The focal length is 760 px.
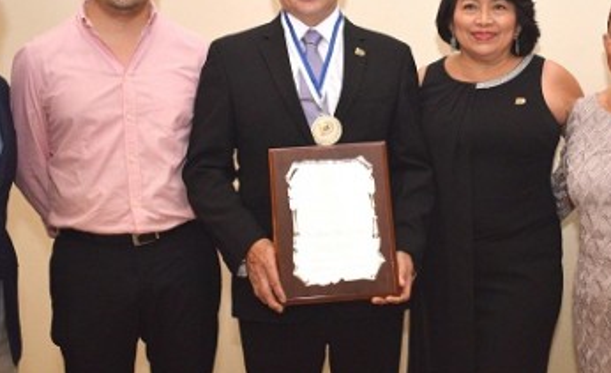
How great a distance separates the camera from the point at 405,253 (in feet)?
6.94

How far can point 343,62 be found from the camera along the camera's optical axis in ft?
7.12

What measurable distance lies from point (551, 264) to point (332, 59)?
90cm

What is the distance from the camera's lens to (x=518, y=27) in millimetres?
2255

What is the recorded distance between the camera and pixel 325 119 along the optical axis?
2087mm

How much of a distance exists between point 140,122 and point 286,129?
18.1 inches

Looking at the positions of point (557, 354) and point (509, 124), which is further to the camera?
point (557, 354)

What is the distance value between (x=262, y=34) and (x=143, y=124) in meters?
0.44

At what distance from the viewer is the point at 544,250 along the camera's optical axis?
87.9 inches

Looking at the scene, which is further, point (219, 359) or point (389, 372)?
point (219, 359)

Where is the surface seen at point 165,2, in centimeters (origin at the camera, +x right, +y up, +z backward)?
(-60, 79, -331)

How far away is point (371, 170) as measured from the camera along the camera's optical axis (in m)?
2.02

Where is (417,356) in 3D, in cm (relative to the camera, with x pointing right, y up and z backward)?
(36, -54, -242)

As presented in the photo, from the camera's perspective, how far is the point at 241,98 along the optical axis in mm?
2159

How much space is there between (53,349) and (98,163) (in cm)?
178

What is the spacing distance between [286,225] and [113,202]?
0.56m

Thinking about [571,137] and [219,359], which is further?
[219,359]

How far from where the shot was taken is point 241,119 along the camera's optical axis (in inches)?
85.2

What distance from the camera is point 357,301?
85.4 inches

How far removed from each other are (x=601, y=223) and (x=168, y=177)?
126cm

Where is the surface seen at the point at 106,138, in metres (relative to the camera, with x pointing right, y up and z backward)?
(-0.58, 0.14, -2.27)
